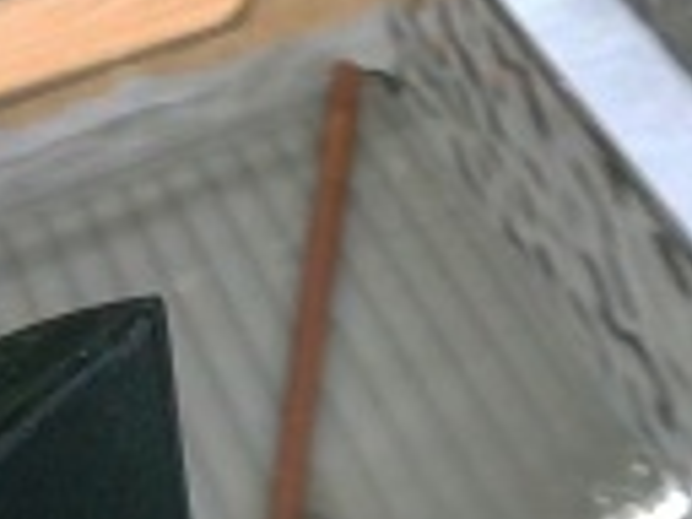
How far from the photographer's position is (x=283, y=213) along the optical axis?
12.58 inches

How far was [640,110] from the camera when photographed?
32.9 cm

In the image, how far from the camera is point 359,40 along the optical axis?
339 millimetres

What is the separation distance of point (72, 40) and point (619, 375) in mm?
181

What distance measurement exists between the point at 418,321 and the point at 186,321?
0.184ft

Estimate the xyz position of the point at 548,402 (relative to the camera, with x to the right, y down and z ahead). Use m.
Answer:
(0.047, 0.034, 0.273)

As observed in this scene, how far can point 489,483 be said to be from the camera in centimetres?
26.2

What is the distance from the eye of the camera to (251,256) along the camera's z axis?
312mm

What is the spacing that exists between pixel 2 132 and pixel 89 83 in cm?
2.4

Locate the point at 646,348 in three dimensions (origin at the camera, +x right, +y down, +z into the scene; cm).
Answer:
(6.2, 1.9, 24.0)

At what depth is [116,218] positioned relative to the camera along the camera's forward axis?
1.070ft

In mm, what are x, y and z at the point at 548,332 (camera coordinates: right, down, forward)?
(49, 18, 284)

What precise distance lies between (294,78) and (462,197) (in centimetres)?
6.2

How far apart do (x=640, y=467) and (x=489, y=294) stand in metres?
0.061

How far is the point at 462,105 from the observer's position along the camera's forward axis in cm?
29.5

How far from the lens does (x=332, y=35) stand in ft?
1.106

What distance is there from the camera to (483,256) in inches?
11.87
